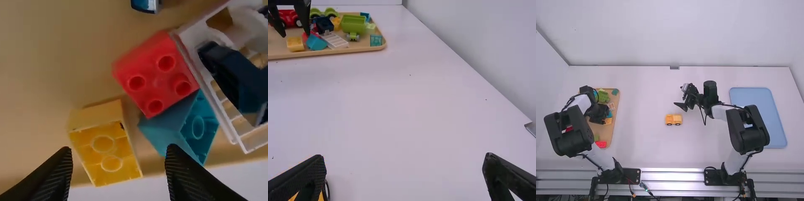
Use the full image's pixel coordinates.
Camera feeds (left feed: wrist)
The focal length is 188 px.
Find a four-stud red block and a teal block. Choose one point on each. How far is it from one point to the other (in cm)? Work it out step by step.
Four-stud red block: pixel (153, 77), depth: about 9.2 cm
Teal block: pixel (193, 126), depth: about 10.5 cm
Difference in the image plane: about 3.7 cm
Depth difference = 10.5 - 9.2 = 1.3 cm
Straight-line distance = sqrt(difference in the image plane^2 + depth difference^2) = sqrt(3.7^2 + 1.3^2) = 3.9 cm
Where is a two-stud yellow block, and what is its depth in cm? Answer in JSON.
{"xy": [105, 149], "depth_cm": 10.9}
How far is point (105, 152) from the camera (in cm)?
11.0
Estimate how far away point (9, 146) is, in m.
0.132
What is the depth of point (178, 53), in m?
0.088
